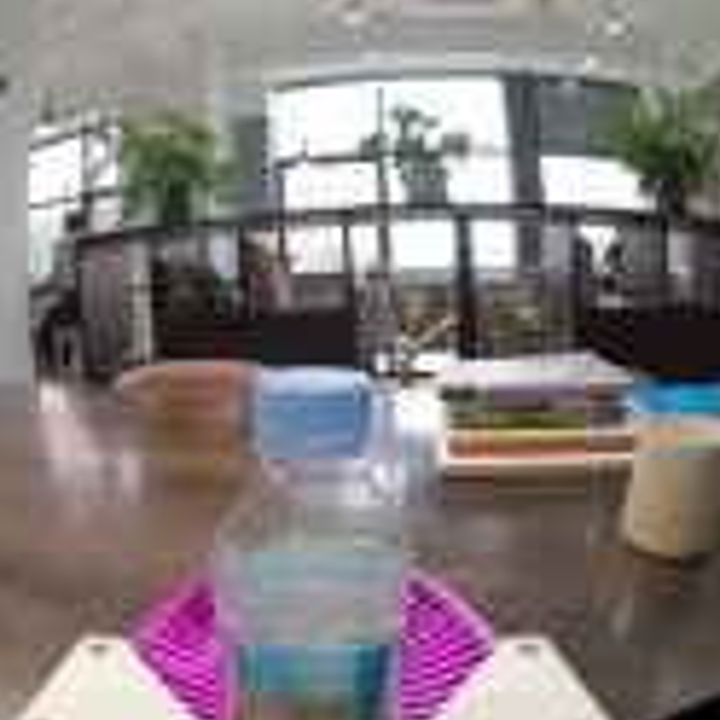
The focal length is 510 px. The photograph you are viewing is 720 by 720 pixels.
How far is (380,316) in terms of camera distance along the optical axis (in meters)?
1.77

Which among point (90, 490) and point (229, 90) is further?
point (229, 90)

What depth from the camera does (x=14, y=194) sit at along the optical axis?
2537mm

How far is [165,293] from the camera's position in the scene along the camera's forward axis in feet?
5.88

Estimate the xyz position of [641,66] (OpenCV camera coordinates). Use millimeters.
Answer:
(3571, -3558, 4686)

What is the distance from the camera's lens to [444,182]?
67.28 inches

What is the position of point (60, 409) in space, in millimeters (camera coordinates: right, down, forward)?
(-534, 89, 798)

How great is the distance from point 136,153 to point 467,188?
4.70m

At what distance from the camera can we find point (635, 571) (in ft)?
0.97

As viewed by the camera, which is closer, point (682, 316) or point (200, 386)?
point (200, 386)

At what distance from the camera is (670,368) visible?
1.55m

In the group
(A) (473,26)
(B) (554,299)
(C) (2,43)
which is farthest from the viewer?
(A) (473,26)

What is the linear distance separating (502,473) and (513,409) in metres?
0.08

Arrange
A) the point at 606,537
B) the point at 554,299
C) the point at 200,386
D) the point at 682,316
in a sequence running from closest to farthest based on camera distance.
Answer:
the point at 606,537 < the point at 200,386 < the point at 682,316 < the point at 554,299

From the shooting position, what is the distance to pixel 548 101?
5496 mm

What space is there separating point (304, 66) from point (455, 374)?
6088 mm

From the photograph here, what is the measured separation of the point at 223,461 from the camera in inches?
21.98

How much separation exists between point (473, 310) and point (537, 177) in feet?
16.05

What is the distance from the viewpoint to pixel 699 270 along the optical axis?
5.834 feet

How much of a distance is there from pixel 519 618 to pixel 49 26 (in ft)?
21.40

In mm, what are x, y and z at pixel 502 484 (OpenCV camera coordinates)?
(140, 120, 472)

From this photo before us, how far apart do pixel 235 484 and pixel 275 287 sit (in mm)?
1328

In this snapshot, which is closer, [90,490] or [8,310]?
[90,490]
